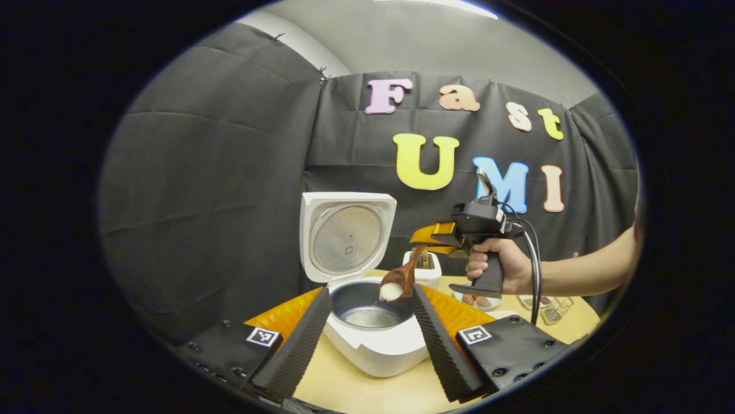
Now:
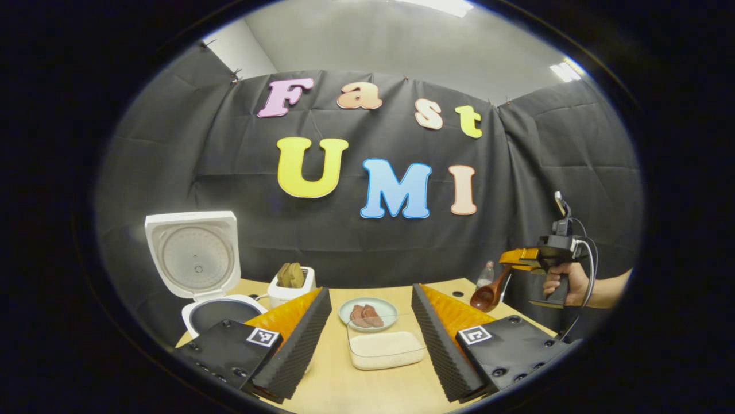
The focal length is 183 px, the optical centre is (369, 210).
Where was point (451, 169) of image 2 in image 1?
[543, 168]
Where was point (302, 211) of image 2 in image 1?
[417, 202]
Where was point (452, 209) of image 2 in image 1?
[544, 206]
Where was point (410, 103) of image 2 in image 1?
[502, 106]
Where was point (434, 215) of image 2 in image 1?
[531, 211]
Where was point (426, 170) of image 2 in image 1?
[524, 169]
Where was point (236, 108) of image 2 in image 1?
[339, 104]
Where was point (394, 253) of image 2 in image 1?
hidden
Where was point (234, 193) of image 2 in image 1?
[350, 183]
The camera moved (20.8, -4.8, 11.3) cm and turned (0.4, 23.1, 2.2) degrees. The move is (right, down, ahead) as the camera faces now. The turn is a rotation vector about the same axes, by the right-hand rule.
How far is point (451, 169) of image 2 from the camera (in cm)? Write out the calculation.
In image 1: (543, 168)
Lens distortion: too large to triangulate
Depth: about 91.3 cm
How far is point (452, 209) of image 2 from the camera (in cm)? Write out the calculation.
In image 1: (544, 206)
Lens distortion: too large to triangulate
Depth: about 93.1 cm
